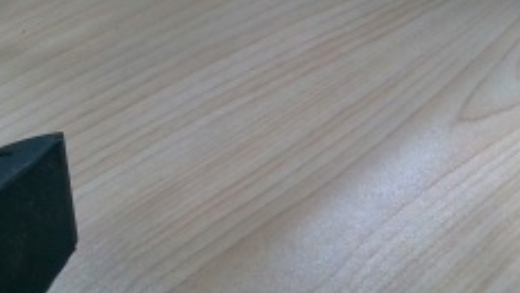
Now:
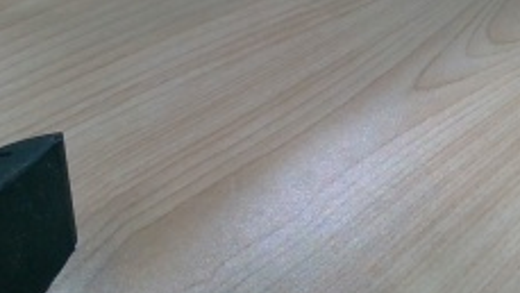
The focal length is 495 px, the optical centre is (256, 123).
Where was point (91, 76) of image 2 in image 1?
[113, 120]
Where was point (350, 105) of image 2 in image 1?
[388, 143]
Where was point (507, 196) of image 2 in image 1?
out of view
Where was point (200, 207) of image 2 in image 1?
[226, 267]
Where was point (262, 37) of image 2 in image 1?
[290, 68]
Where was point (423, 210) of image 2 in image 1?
[473, 265]
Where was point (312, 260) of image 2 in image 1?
out of view
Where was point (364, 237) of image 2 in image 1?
out of view
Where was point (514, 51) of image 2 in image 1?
out of view
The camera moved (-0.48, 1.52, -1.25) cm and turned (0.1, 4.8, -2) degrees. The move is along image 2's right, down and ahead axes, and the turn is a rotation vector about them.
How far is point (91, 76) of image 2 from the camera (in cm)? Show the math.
Same point in image 1: (113, 120)
Lens distortion: small
Without the rotation = (113, 120) rotated by (-0.1, -4.8, 2) degrees = (67, 115)
Disparity in y = 115 - 76 = 39 px
Pixels from centre = 115 - 123 = -8 px
Depth = (focal length × move down - pixels from centre × move ahead) / disparity = (495 × 1.52 - (-8) × (-1.25)) / 39 = (752.4 - 10) / 39 = 742.4 / 39 = 19.0 cm
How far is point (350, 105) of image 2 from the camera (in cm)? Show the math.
Same point in image 1: (388, 143)
Lens distortion: small
Without the rotation = (388, 143) rotated by (-0.1, -4.8, 2) degrees = (344, 147)
Disparity in y = 147 - 105 = 42 px
Pixels from centre = 147 - 123 = 24 px
Depth = (focal length × move down - pixels from centre × move ahead) / disparity = (495 × 1.52 - 24 × (-1.25)) / 42 = (752.4 - (-30)) / 42 = 782.4 / 42 = 18.6 cm
